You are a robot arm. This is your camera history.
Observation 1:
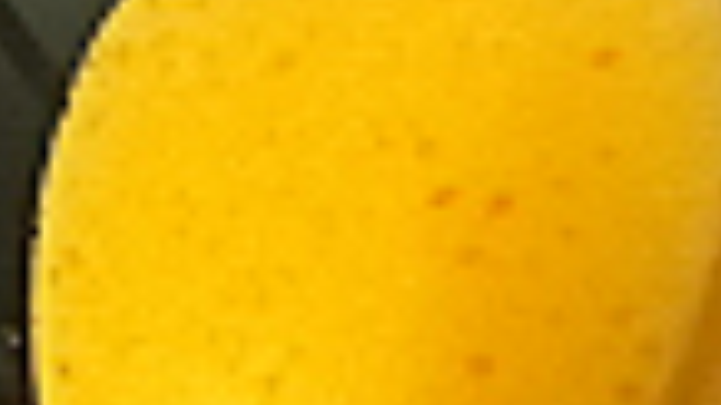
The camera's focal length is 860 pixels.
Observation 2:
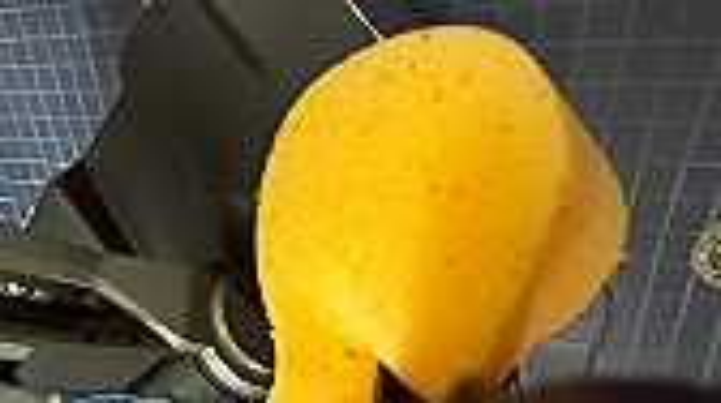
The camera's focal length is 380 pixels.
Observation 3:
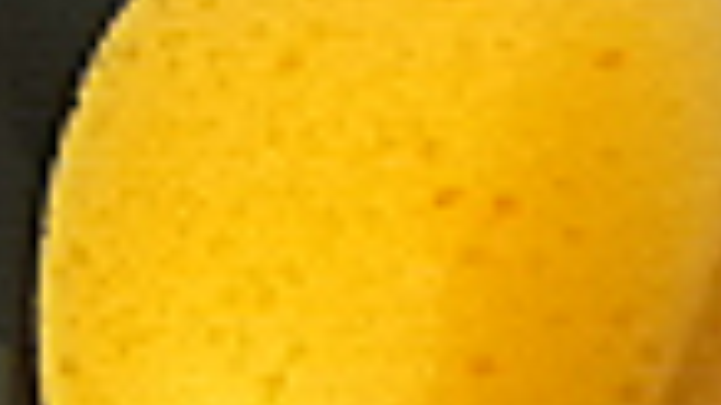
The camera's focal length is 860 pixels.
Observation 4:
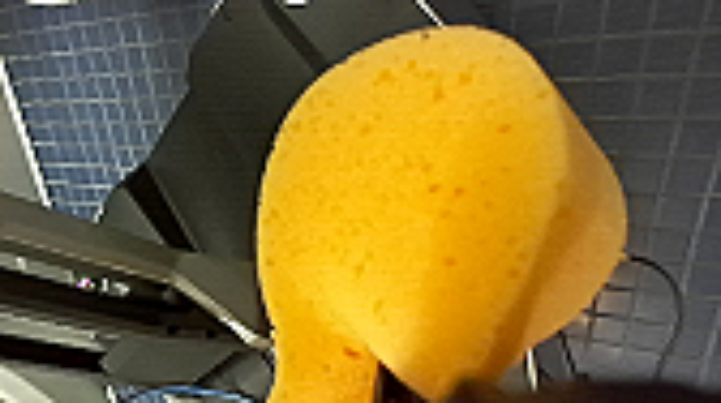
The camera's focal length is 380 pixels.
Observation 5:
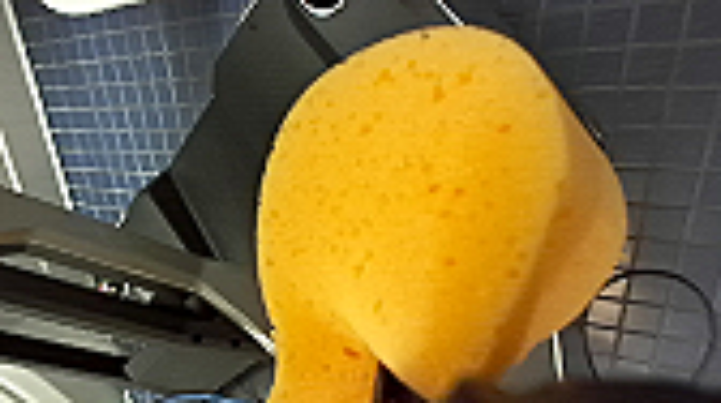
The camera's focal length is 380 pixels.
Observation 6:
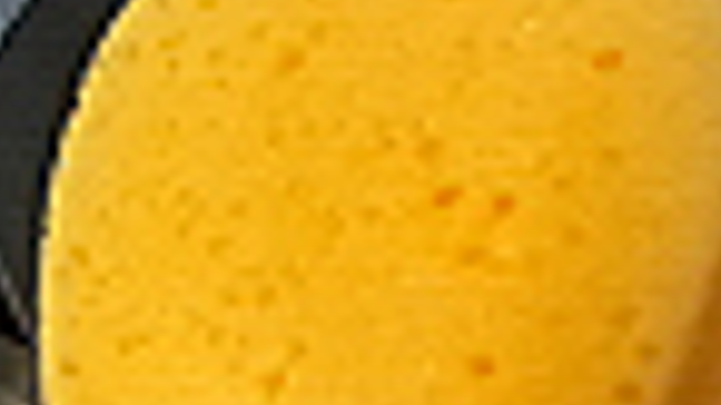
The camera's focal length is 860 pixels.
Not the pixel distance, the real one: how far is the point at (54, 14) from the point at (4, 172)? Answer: 10 centimeters
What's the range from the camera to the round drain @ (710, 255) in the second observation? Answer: 54 centimeters
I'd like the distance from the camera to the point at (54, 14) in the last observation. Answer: 46 centimeters
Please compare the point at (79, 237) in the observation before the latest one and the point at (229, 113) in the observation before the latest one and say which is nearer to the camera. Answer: the point at (79, 237) in the observation before the latest one
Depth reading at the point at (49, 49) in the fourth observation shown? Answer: 85 centimeters
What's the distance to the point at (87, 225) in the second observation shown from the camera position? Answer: 48 centimeters
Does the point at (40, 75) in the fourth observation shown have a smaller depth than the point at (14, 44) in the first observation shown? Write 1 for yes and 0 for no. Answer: 0
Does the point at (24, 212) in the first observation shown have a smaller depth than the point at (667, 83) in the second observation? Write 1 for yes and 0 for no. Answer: 1
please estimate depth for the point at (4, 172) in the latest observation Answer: 49 centimeters
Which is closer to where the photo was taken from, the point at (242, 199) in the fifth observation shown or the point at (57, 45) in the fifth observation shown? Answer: the point at (242, 199) in the fifth observation shown
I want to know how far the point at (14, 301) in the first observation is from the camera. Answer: 36 centimeters
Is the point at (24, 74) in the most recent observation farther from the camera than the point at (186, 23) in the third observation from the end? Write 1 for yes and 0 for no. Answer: 0
